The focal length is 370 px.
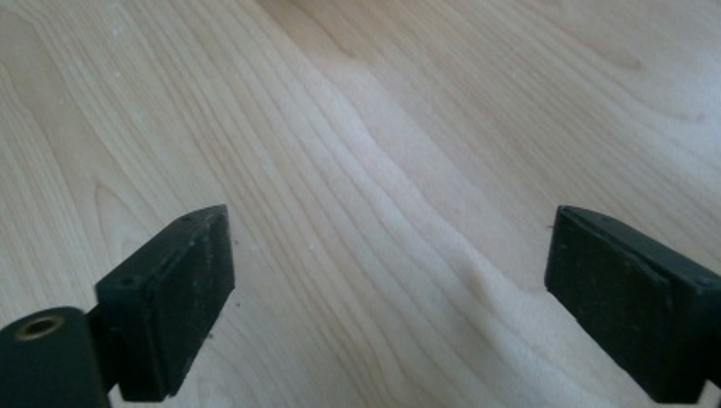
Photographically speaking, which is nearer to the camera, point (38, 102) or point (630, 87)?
point (630, 87)

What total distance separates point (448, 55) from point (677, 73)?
0.323ft

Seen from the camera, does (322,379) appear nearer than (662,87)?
Yes

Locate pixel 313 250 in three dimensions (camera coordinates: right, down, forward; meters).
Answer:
(-0.018, 0.019, 0.149)

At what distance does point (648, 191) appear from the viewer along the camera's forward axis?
0.478 ft

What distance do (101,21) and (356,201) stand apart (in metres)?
0.168

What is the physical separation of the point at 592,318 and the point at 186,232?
0.296ft

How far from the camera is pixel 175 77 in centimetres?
17.8

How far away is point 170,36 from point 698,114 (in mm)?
243

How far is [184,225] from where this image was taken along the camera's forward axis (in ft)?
0.270

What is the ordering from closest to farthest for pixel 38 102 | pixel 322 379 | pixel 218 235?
1. pixel 218 235
2. pixel 322 379
3. pixel 38 102

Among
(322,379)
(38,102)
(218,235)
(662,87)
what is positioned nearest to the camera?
(218,235)

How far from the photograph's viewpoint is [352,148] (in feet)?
0.526

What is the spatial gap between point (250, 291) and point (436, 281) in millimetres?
73

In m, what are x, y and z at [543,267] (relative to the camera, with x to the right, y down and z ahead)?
(0.070, 0.025, 0.140)

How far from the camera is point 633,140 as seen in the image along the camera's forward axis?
5.99 inches

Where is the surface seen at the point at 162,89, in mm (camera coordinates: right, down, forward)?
(-95, -55, 176)

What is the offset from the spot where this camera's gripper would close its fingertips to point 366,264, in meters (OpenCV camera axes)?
(-0.006, 0.017, 0.033)

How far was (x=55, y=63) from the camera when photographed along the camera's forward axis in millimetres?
186

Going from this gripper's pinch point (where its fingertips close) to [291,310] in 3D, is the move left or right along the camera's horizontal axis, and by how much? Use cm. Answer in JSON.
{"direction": "left", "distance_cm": 3.5}

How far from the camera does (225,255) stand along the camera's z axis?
9.1 centimetres

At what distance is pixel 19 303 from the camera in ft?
0.497

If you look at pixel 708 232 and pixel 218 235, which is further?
pixel 708 232

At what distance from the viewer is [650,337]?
0.066 m

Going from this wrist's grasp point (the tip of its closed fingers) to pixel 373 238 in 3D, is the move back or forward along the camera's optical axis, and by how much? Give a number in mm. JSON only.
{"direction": "forward", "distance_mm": 36}

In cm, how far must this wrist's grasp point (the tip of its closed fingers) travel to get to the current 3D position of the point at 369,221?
3.8

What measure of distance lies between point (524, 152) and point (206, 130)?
0.140m
